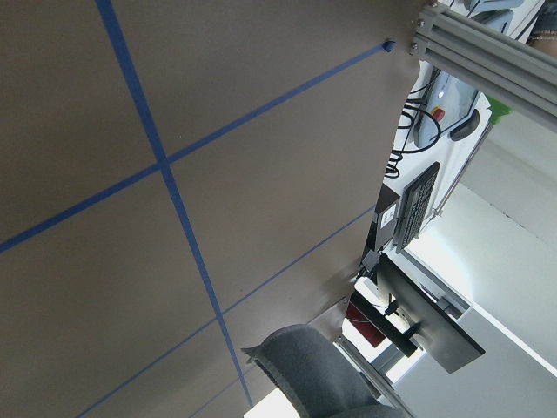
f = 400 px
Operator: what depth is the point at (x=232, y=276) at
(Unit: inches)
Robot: 25.7
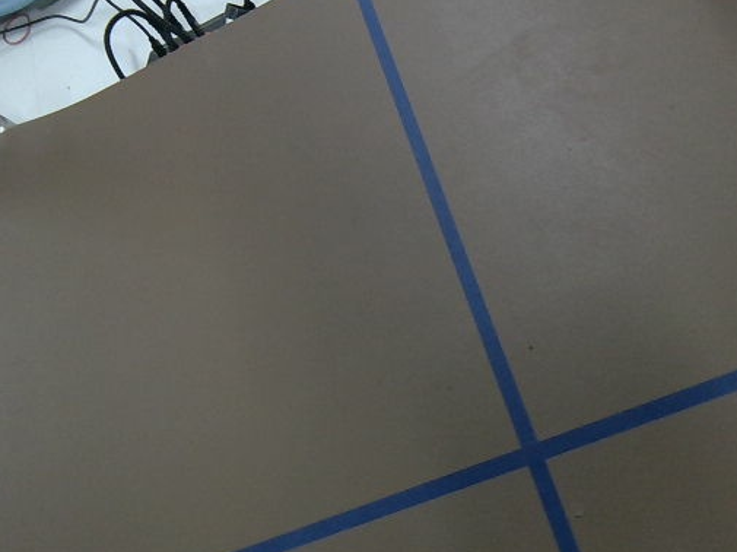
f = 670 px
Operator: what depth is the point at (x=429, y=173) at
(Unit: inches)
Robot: 18.0
